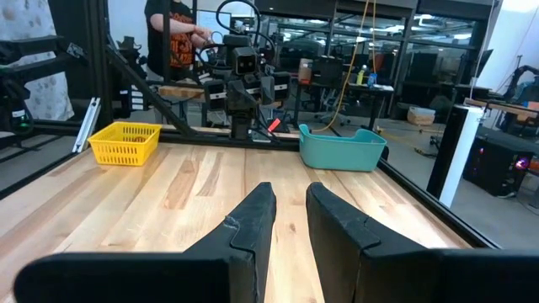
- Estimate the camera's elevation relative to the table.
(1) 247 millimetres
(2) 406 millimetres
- 1
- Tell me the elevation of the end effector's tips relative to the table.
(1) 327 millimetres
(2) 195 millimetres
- 2
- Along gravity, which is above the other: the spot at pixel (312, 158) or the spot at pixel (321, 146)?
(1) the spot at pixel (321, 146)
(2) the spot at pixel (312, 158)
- 1
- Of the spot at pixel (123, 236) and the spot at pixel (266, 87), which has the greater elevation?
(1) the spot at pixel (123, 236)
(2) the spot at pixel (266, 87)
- 2
